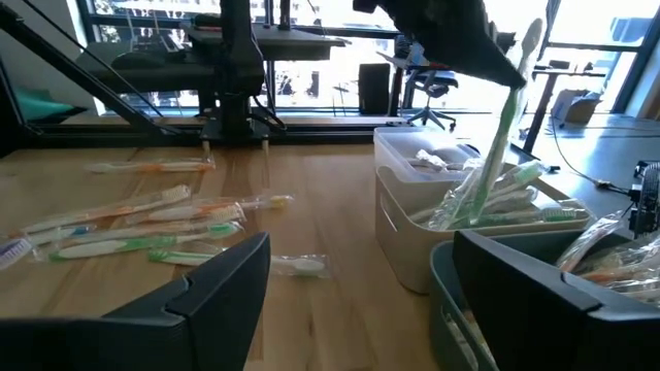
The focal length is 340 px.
To keep the part of the grey bin seen at x=543, y=245 in view, which half of the photo should you cover, the left or right? -> Left
With sorted(objs, key=lambda o: o.x), would the grey bin seen at x=543, y=245 appear before or after a detection at the image's centre column? -> After
